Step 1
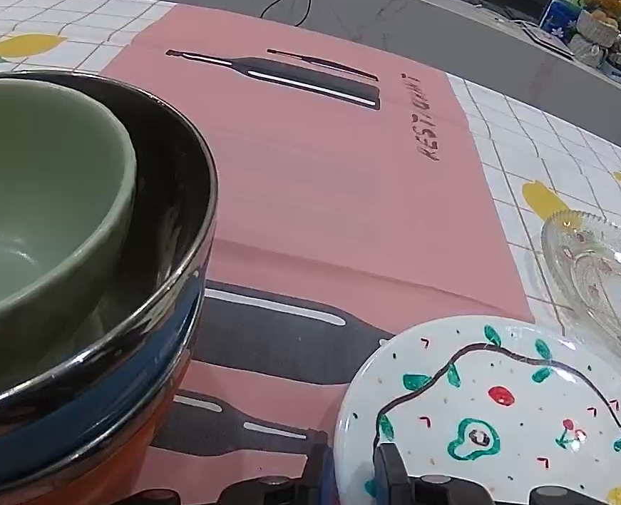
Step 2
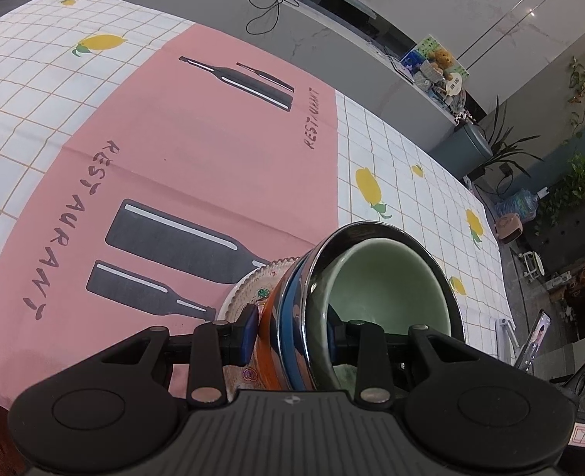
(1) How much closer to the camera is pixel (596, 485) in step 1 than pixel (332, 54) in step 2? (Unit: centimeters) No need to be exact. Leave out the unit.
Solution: 104
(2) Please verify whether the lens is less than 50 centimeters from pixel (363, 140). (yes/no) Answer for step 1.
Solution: yes
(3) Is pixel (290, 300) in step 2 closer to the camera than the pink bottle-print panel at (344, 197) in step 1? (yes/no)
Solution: yes
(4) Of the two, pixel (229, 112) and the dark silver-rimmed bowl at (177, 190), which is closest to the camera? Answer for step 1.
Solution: dark silver-rimmed bowl at (177, 190)
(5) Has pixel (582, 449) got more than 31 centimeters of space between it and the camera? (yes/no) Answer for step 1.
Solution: no
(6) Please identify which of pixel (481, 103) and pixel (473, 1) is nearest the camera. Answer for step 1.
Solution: pixel (481, 103)
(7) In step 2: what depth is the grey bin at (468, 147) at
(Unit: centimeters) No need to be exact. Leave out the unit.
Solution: 131
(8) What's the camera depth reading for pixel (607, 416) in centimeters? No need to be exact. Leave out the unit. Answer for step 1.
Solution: 19
